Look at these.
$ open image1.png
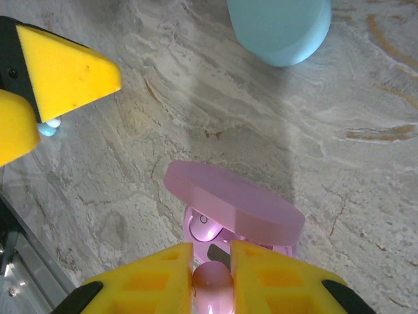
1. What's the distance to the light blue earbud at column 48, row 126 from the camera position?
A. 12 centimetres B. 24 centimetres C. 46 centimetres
B. 24 centimetres
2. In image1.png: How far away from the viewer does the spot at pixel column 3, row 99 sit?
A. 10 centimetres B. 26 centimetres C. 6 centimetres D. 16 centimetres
C. 6 centimetres
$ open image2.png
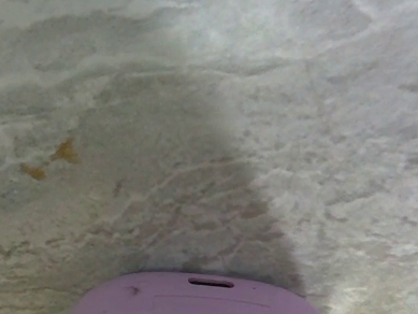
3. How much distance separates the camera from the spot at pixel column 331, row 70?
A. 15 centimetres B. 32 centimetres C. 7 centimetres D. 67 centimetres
C. 7 centimetres
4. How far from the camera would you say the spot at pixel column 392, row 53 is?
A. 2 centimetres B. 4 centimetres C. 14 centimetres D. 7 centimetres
D. 7 centimetres
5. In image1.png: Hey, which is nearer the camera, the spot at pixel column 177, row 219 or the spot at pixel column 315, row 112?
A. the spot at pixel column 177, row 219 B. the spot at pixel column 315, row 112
B. the spot at pixel column 315, row 112
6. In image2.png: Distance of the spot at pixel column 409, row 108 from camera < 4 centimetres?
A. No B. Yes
A. No
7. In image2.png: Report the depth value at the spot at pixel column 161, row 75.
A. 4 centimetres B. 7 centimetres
B. 7 centimetres
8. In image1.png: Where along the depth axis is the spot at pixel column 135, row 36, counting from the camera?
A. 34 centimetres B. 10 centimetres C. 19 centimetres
C. 19 centimetres
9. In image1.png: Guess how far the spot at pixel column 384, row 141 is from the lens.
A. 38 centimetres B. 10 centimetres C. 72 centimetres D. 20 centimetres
B. 10 centimetres
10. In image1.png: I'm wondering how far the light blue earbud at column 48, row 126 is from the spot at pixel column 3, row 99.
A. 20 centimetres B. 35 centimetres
A. 20 centimetres
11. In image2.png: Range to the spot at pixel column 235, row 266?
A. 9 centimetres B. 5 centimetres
A. 9 centimetres
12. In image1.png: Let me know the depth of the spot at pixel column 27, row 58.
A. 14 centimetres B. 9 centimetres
A. 14 centimetres
